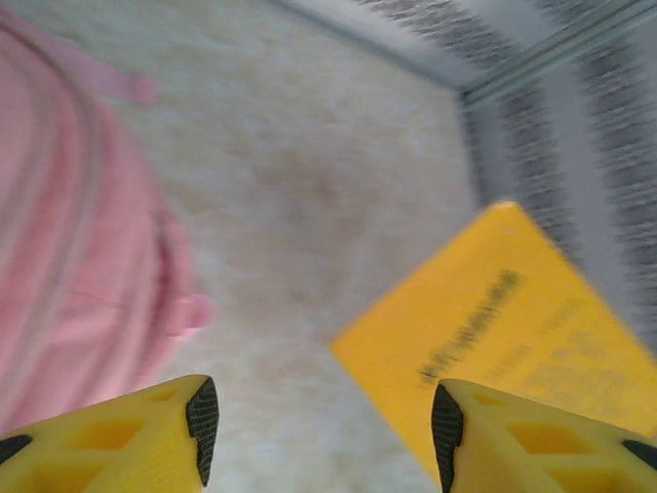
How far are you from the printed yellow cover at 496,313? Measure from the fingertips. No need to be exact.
About 17 cm.
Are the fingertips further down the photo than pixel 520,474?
No.
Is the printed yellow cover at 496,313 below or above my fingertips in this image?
Above.
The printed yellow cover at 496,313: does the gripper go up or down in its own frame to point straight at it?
Down.
